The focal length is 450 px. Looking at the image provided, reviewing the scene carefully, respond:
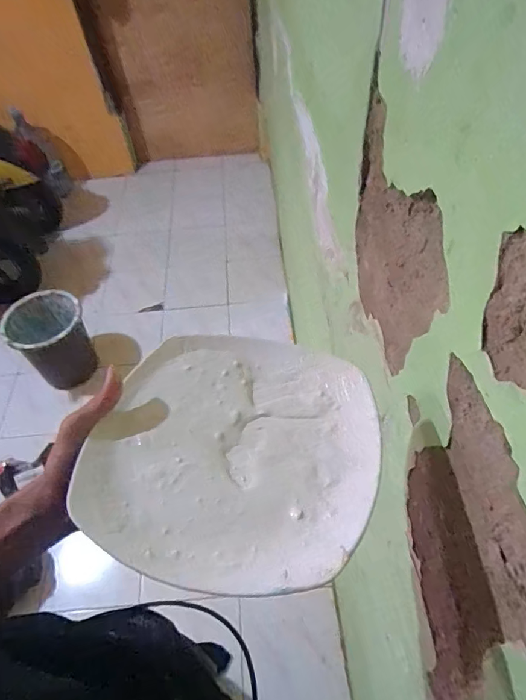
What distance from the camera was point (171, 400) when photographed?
0.41m

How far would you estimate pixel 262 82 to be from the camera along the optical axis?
6.923 feet

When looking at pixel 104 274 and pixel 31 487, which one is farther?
pixel 104 274

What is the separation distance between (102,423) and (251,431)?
0.13m

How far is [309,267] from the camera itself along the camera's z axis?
1.88 meters

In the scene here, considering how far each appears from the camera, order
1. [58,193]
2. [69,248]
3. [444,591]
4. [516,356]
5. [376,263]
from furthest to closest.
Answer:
[58,193], [69,248], [376,263], [444,591], [516,356]

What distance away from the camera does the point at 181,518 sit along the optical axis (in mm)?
334

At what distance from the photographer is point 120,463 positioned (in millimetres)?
365

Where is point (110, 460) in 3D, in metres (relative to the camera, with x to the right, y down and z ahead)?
(-0.125, 0.090, 0.367)

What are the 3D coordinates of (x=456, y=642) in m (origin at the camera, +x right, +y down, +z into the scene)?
(0.187, 0.283, 0.435)

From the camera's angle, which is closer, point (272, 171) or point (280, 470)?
point (280, 470)

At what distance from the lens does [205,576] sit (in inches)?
11.83

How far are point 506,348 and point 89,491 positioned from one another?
1.046ft

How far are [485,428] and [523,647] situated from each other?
5.88 inches

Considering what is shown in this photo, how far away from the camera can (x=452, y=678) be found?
0.45 metres

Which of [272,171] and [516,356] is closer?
[516,356]

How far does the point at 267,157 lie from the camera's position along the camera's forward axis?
105.44 inches

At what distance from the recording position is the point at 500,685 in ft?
1.13

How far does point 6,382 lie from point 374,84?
193.4cm

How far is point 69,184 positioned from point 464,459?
2.71 metres

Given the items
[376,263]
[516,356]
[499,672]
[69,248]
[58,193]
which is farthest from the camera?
[58,193]

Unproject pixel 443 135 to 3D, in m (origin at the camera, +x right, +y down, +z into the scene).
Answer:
(0.143, -0.170, 0.357)

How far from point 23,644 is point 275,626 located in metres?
0.96
